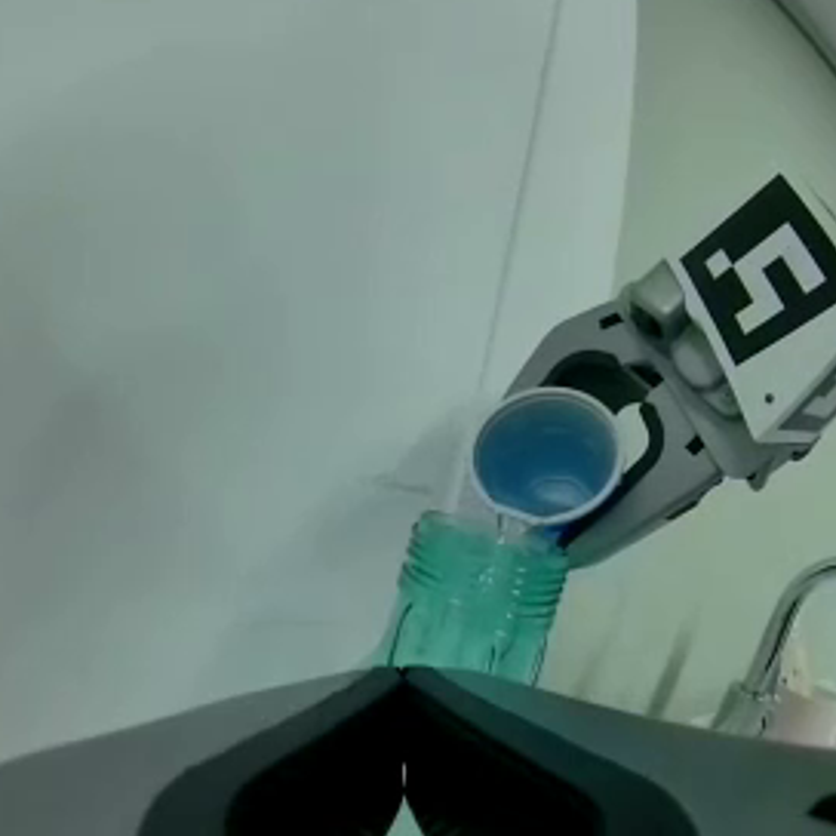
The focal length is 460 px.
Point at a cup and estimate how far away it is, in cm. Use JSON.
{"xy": [545, 468], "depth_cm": 23.8}
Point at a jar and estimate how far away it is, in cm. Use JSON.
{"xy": [474, 597], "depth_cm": 15.5}
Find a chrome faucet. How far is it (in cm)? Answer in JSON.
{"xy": [779, 634], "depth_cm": 35.3}
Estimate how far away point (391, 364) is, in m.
0.28
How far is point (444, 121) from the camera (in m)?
0.28
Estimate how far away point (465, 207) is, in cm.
29.0
